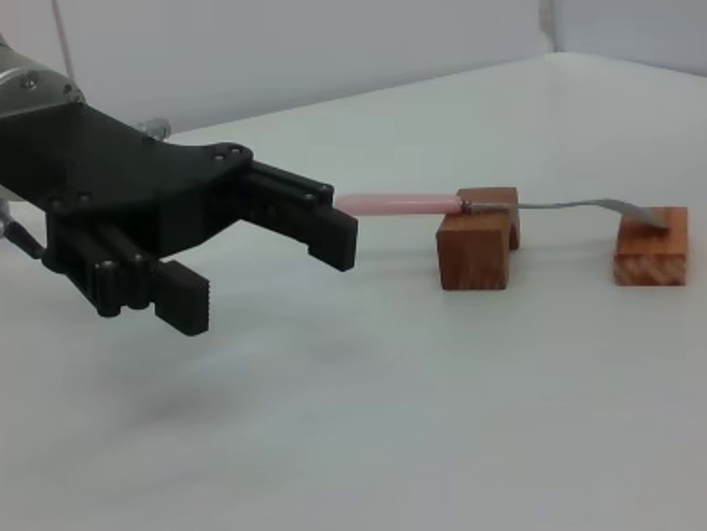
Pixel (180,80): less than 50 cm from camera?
no
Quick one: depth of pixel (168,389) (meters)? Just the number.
0.434
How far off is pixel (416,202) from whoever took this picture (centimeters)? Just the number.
51.1
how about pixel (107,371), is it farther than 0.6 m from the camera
no
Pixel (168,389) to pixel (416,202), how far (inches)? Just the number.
6.0
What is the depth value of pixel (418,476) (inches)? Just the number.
14.0
